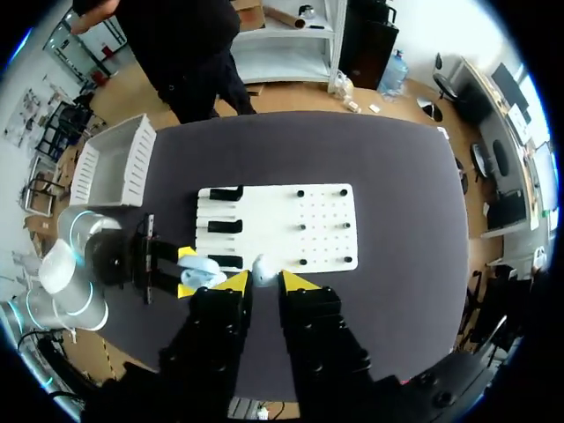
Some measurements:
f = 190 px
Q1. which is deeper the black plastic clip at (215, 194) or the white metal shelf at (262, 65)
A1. white metal shelf

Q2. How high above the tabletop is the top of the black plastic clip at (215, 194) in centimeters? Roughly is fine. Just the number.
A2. 4

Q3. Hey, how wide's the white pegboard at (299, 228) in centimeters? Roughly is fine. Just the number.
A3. 15

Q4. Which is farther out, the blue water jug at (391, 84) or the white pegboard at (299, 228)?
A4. blue water jug

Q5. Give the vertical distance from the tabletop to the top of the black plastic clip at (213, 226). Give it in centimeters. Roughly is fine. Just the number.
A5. 4

